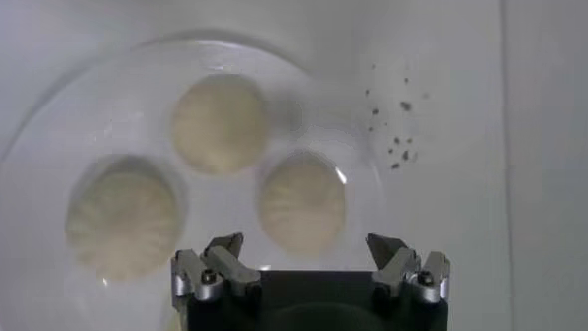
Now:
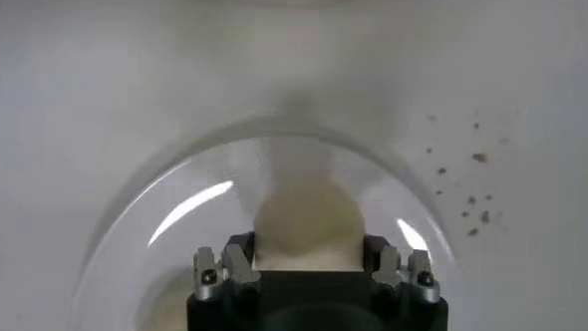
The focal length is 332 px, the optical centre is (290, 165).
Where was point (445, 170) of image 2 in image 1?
[378, 111]
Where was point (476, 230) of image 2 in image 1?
[398, 165]
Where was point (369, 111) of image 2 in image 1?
[320, 49]
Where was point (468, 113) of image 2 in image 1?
[400, 67]
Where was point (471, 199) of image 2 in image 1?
[396, 139]
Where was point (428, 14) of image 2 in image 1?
out of view
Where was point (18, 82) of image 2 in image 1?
out of view
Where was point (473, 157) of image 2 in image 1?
[401, 104]
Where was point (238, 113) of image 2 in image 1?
[201, 27]
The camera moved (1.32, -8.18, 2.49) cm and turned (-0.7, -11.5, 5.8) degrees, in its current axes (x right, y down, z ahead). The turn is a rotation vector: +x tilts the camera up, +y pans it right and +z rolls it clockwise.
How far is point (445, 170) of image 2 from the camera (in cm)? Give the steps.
In image 1: (378, 111)
Lens distortion: small
Without the rotation = (378, 111) rotated by (0.7, 11.5, -5.8) degrees = (448, 90)
Parallax in y = 90 - 170 = -80 px
Pixels from centre = 90 - 165 = -75 px
Depth = (focal length · move down - pixels from centre · move ahead) / parallax = (332 · (-8.18) - (-75) · 2.49) / (-80) = (-2715.76 - (-186.75)) / (-80) = -2529.01 / (-80) = 31.6 cm
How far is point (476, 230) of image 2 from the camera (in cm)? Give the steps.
In image 1: (398, 165)
Lens distortion: small
Without the rotation = (398, 165) rotated by (0.7, 11.5, -5.8) degrees = (477, 145)
Parallax in y = 145 - 230 = -85 px
Pixels from centre = 145 - 165 = -20 px
Depth = (focal length · move down - pixels from centre · move ahead) / parallax = (332 · (-8.18) - (-20) · 2.49) / (-85) = (-2715.76 - (-49.8)) / (-85) = -2665.96 / (-85) = 31.4 cm
